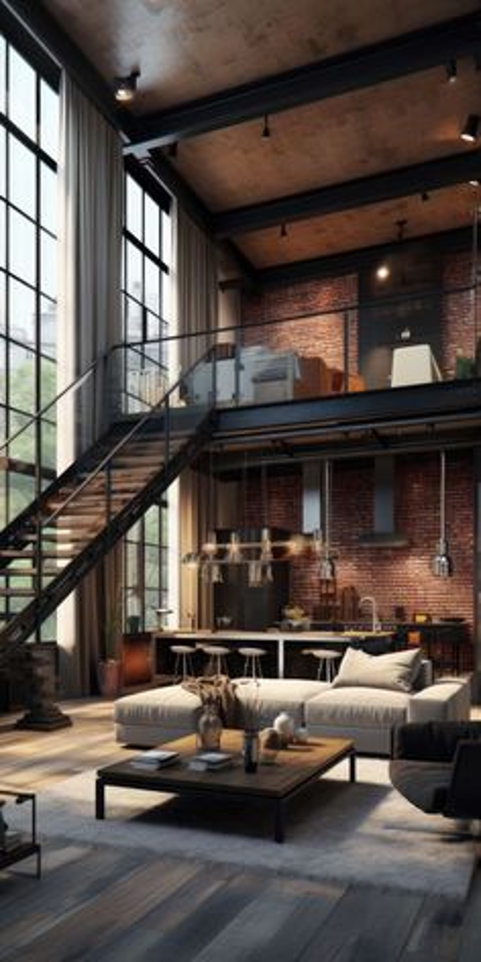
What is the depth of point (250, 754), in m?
4.844
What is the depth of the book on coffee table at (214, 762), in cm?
484.4
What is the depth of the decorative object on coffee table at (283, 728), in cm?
549.4
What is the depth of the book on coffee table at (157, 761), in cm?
489.1
